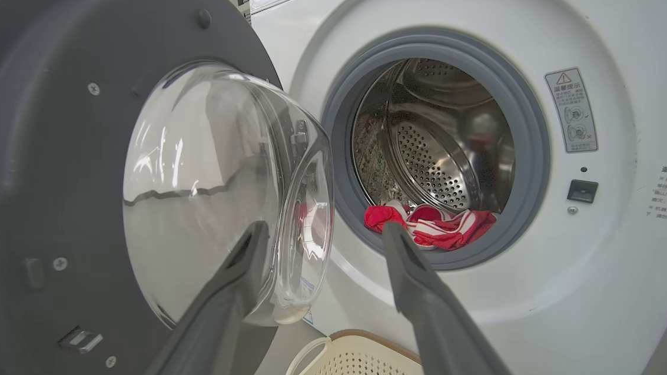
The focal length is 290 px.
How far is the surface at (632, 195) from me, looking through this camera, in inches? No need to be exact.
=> 10 inches
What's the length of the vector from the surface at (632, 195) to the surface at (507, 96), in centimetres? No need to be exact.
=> 15 centimetres
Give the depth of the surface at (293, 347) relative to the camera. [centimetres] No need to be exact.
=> 70 centimetres
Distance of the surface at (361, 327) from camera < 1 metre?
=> yes
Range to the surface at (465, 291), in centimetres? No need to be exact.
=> 42 centimetres
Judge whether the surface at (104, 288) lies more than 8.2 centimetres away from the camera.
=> yes
